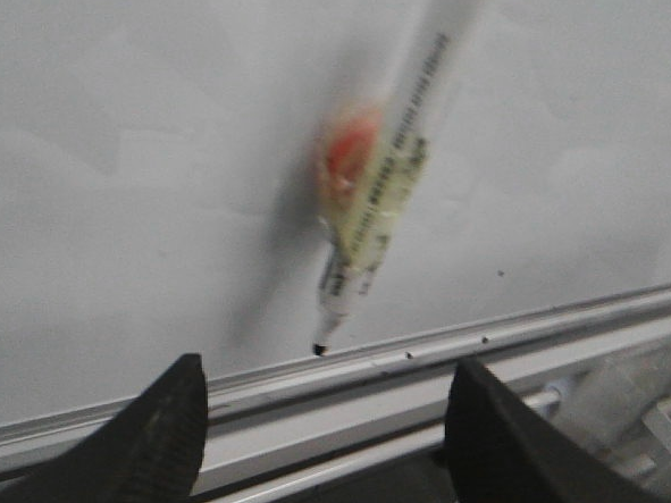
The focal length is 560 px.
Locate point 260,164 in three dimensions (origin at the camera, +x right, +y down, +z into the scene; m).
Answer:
(-0.023, -0.027, 0.174)

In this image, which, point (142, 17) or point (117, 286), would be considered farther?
point (117, 286)

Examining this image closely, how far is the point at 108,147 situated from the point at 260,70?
46 mm

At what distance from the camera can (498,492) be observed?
0.089 m

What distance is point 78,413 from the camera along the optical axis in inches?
8.70

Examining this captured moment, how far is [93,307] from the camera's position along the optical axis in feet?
0.609

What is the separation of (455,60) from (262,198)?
7.8 centimetres

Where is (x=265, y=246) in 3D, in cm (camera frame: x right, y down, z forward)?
(-2.5, -0.2, 19.7)

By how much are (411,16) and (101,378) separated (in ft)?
0.544

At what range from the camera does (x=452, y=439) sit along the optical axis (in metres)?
0.112

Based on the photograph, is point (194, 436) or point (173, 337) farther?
point (173, 337)

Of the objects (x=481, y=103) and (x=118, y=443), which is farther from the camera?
(x=481, y=103)

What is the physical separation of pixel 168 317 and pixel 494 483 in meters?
0.141

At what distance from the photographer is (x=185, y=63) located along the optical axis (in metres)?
0.145

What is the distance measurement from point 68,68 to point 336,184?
7.5 cm

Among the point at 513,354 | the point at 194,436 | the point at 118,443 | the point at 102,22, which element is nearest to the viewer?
the point at 118,443

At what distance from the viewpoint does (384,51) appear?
164 mm

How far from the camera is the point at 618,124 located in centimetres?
22.7

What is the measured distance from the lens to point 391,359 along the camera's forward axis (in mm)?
280

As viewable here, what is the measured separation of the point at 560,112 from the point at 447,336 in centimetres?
12.6

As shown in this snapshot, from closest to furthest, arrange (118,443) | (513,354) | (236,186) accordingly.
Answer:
(118,443)
(236,186)
(513,354)

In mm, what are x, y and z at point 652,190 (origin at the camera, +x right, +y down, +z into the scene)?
(150, -29, 268)

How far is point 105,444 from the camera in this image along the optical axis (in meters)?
0.078
